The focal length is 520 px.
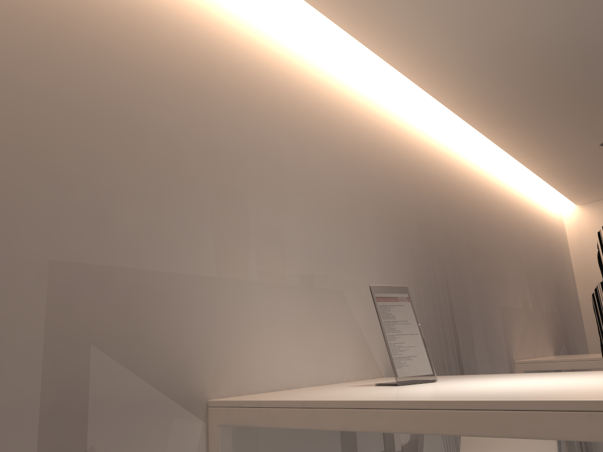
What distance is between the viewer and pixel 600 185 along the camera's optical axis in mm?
4920

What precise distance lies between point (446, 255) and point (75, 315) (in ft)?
7.47

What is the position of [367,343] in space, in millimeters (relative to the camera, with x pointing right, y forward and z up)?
(281, 2238, -503)

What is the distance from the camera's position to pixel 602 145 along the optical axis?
153 inches

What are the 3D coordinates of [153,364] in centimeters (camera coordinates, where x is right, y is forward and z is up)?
(-40, 142, -37)

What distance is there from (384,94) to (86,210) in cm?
194

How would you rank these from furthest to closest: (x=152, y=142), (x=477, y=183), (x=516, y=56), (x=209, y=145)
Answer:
(x=477, y=183) > (x=516, y=56) > (x=209, y=145) > (x=152, y=142)

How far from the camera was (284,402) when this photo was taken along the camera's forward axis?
135cm

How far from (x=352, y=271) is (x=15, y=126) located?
1.42m

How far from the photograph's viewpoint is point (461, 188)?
11.4 feet

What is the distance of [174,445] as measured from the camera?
4.65 feet

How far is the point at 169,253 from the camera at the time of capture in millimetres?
1536

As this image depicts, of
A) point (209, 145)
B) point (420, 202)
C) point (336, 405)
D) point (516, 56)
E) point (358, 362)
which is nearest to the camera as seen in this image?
point (336, 405)

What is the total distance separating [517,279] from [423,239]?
1.55 metres

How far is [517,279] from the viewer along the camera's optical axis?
4005 millimetres

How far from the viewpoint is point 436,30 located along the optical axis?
2.38 metres

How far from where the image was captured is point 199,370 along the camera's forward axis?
1.53 meters

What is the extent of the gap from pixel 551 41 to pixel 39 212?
2388mm

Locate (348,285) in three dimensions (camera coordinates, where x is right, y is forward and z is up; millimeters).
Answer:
(199, 2217, -254)

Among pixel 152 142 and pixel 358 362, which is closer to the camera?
pixel 152 142

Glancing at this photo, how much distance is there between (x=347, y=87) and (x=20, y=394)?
6.41 feet

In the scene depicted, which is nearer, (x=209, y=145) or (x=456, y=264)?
(x=209, y=145)

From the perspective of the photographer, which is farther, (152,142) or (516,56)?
(516,56)
